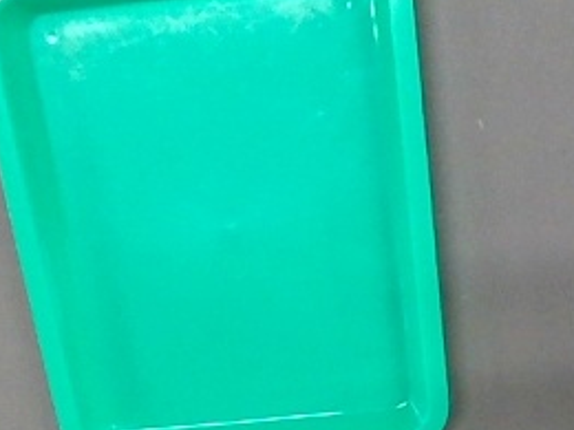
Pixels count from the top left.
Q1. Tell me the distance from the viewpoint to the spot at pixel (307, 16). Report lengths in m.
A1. 0.546 metres or so.

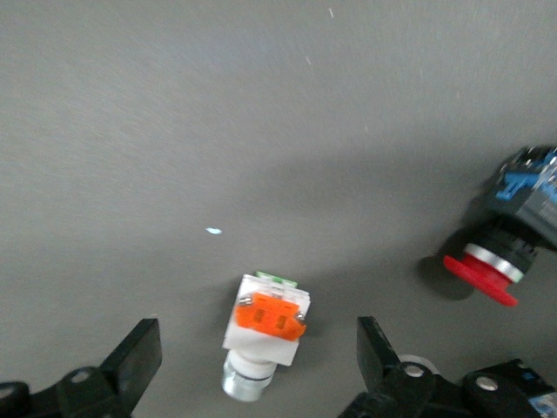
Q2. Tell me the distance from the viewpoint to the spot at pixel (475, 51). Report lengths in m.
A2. 0.176 metres or so.

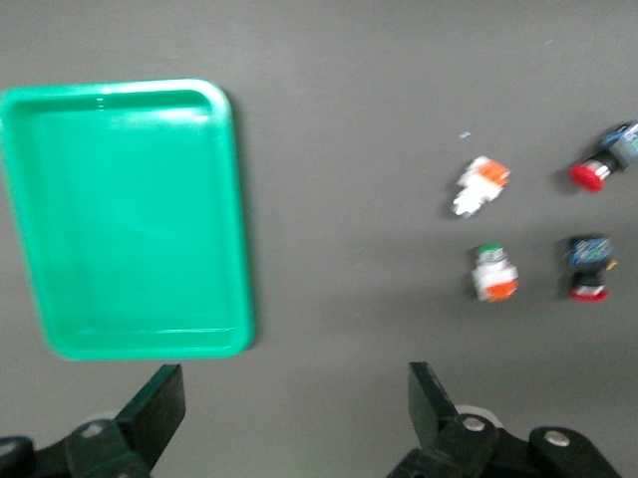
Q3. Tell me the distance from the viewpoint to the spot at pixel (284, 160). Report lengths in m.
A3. 0.455 metres or so.

